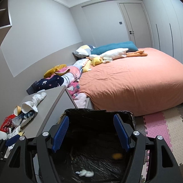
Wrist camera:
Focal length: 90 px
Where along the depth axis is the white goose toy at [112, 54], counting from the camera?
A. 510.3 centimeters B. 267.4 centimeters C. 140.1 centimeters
C
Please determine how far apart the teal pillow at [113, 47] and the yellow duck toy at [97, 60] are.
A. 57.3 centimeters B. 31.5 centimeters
A
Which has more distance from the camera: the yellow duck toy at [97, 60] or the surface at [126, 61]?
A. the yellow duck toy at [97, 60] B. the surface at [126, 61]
A
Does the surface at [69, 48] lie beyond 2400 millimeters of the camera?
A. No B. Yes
A
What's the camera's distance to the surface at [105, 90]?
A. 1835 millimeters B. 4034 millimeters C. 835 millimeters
C
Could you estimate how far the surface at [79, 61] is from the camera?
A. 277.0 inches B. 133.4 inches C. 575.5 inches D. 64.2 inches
D
